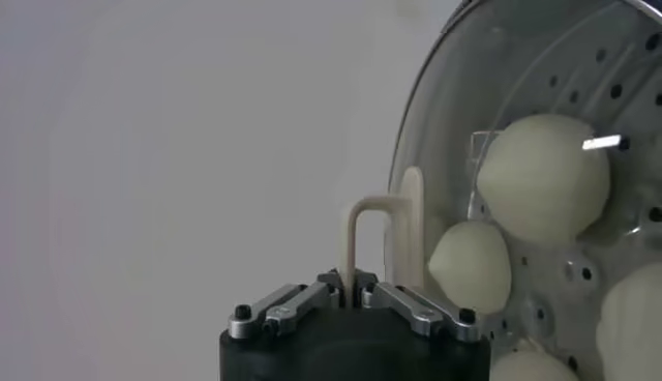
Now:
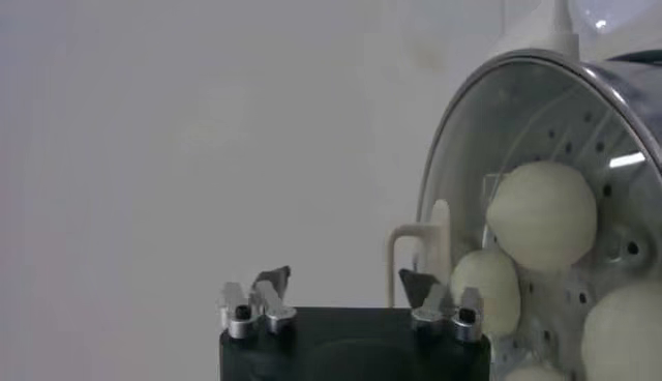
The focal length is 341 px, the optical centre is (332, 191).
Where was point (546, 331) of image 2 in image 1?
[540, 310]
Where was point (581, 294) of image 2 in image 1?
[585, 269]
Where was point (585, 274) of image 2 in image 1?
[593, 246]
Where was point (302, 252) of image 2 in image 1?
[275, 226]
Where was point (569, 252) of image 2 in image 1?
[574, 221]
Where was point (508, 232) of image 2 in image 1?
[501, 199]
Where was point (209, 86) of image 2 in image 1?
[162, 42]
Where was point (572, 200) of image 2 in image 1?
[581, 158]
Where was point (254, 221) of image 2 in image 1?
[222, 193]
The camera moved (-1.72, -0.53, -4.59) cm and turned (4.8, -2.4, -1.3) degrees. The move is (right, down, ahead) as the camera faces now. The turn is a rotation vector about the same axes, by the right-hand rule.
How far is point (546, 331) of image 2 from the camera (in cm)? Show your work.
Same point in image 1: (540, 310)
Lens distortion: small
With the camera's turn undone = (540, 310) rotated by (-4.8, 2.4, 1.3) degrees = (565, 352)
Parallax in y = 352 - 331 = 21 px
Pixels from centre = 352 - 191 = 161 px
Depth = (focal length * move down - pixels from centre * move ahead) / parallax = (341 * (-0.53) - 161 * (-4.59)) / 21 = (-180.73 - (-738.99)) / 21 = 558.26 / 21 = 26.6 cm
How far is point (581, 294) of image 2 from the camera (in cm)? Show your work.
Same point in image 1: (585, 269)
Lens distortion: small
With the camera's turn undone = (585, 269) rotated by (-4.8, 2.4, 1.3) degrees = (612, 309)
Parallax in x = 612 - 581 = 31 px
Pixels from centre = 612 - 332 = 280 px
Depth = (focal length * move right - pixels from centre * move ahead) / parallax = (341 * (-1.72) - 280 * (-4.59)) / 31 = (-586.52 - (-1285.2)) / 31 = 698.68 / 31 = 22.5 cm
